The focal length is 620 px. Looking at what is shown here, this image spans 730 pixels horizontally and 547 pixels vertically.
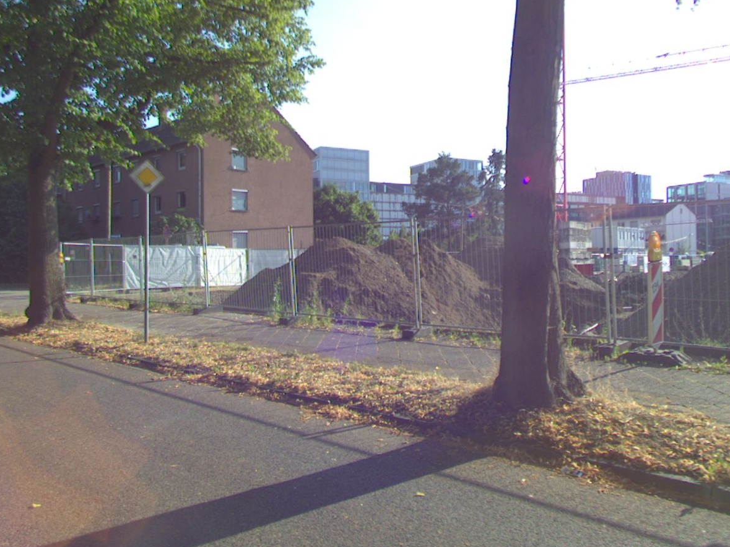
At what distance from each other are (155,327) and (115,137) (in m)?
5.28

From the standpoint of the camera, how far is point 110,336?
38.8 feet

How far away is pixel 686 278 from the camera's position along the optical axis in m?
59.7

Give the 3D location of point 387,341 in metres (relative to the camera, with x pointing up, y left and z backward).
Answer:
(-1.08, -0.39, -10.24)

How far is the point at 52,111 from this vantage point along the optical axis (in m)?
12.1

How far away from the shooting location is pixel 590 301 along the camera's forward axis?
22.8 m

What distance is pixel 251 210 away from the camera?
43.4 metres

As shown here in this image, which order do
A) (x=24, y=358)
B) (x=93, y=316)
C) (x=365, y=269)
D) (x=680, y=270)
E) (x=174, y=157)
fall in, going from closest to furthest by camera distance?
(x=24, y=358) → (x=93, y=316) → (x=365, y=269) → (x=174, y=157) → (x=680, y=270)

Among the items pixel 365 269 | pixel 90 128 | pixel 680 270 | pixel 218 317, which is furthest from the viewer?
pixel 680 270

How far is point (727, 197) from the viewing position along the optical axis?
7033mm

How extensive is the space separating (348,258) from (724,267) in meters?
12.0

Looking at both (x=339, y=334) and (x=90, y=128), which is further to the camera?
(x=90, y=128)

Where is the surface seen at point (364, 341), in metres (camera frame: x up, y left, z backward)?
(-1.09, -0.01, -10.38)

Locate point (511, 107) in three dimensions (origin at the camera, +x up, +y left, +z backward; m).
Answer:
(1.40, -1.28, -5.26)

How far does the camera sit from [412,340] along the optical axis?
33.5ft

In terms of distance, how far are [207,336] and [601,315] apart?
15.3 meters

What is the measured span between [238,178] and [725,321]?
34.1 meters

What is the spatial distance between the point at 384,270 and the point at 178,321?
9673mm

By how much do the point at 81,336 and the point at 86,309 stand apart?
7.25 m

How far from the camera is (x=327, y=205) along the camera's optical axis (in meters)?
71.5

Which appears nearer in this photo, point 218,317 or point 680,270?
point 218,317

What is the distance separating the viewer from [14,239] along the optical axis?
126ft

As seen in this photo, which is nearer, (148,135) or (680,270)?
(148,135)
